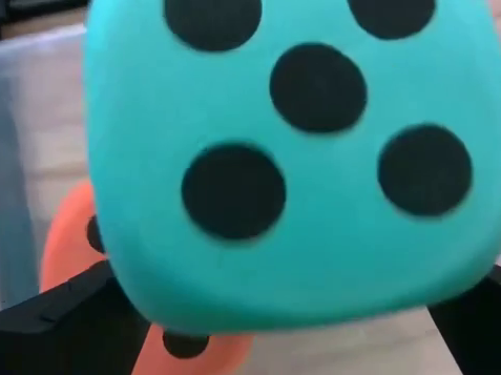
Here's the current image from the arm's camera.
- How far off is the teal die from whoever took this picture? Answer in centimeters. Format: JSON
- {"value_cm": 5.5}
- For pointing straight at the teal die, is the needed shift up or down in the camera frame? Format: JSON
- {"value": "up"}
